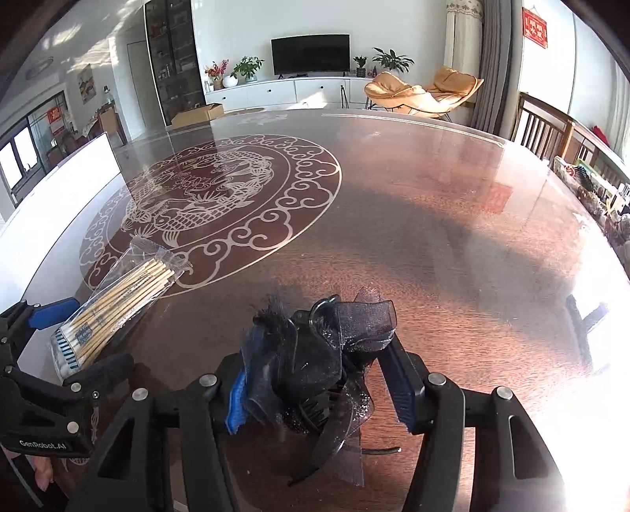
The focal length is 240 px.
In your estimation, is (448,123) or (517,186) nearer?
(517,186)

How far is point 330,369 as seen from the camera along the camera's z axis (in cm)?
8.5

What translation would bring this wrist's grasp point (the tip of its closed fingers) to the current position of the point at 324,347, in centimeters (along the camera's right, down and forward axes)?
(0.1, -0.6, -3.8)

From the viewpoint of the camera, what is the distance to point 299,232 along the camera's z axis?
18.0cm

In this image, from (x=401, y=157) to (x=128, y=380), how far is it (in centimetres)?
34.5

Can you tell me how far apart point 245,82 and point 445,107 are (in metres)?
2.259

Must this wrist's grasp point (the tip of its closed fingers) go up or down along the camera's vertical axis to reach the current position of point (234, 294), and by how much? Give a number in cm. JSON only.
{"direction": "up", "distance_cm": 2.1}

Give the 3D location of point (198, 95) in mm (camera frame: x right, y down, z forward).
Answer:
(-1567, -2261, 2236)

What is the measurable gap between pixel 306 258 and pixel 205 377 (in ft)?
0.350

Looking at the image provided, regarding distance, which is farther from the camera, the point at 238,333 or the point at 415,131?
the point at 415,131

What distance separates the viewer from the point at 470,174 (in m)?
0.247

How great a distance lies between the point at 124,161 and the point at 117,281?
0.489 metres

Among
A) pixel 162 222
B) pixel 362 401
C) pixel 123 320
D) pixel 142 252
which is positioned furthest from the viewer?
pixel 162 222

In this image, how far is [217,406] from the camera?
0.063 m

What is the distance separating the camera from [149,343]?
12.2 centimetres

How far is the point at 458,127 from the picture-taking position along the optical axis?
0.393 meters

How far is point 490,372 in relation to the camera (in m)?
0.102

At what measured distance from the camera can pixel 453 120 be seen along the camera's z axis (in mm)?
1818

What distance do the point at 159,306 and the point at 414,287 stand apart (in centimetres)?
17.1

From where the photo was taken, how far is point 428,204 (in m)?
0.202

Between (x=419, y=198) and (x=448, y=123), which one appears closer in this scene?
(x=419, y=198)

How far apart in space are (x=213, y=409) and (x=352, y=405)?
0.048 metres

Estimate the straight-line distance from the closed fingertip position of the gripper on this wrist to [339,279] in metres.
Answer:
0.039

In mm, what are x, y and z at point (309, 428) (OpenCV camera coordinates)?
(-4, 59, 77)

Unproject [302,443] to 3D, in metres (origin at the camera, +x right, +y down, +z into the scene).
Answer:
(-0.008, 0.079, 0.090)

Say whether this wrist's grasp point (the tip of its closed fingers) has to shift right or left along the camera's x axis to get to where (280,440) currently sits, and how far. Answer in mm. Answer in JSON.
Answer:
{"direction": "left", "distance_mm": 19}

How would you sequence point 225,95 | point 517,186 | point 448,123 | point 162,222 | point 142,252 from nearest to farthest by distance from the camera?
point 142,252 < point 162,222 < point 517,186 < point 448,123 < point 225,95
